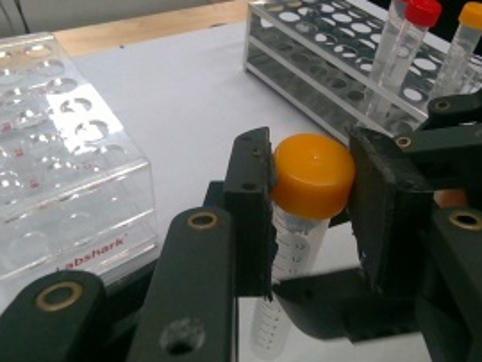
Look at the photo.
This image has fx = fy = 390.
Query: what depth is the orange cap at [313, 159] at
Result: Roughly 0.085 metres.
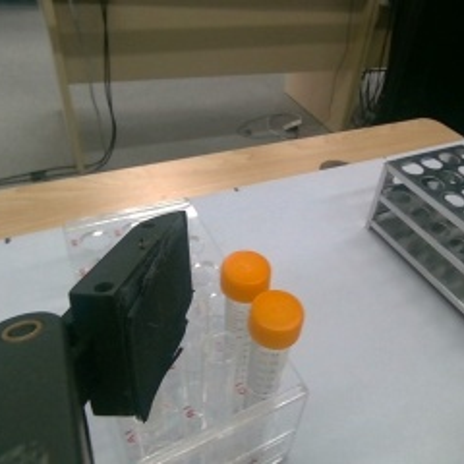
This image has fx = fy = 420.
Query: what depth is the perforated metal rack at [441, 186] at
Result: Roughly 0.342 metres.
